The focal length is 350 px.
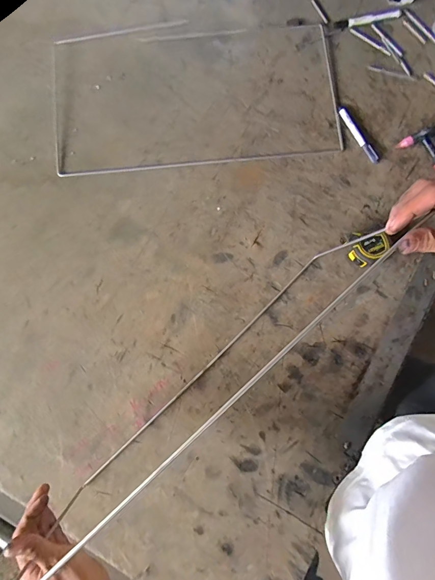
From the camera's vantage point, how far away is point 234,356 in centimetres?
60.4

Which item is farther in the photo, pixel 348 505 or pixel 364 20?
pixel 364 20

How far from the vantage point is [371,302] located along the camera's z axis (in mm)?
625

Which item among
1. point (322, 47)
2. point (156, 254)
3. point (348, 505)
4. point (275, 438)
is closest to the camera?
point (348, 505)

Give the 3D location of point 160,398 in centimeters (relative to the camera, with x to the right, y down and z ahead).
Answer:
(-9.7, 18.4, 59.1)

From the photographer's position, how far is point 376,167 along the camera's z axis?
0.668 metres

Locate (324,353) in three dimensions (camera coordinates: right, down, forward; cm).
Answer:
(18.7, 11.1, 60.8)

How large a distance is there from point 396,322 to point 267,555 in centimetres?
43.6

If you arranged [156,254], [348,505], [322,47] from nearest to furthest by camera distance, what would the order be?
[348,505]
[156,254]
[322,47]

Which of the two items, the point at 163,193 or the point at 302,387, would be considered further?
the point at 163,193

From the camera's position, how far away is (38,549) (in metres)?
0.381

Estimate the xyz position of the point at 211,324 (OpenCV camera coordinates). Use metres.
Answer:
(-0.011, 0.061, 0.613)

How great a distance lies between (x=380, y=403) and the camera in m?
0.585

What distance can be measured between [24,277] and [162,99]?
43.8 cm

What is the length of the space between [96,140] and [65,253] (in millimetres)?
236

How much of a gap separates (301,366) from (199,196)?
36.2 centimetres

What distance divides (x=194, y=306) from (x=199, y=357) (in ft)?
0.294

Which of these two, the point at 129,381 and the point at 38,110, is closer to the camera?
the point at 129,381

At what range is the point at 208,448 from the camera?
574 millimetres

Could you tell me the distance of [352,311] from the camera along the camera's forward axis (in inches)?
24.42

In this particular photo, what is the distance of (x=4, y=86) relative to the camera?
711 mm

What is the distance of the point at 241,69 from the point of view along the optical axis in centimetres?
71.1

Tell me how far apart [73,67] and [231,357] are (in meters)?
0.661
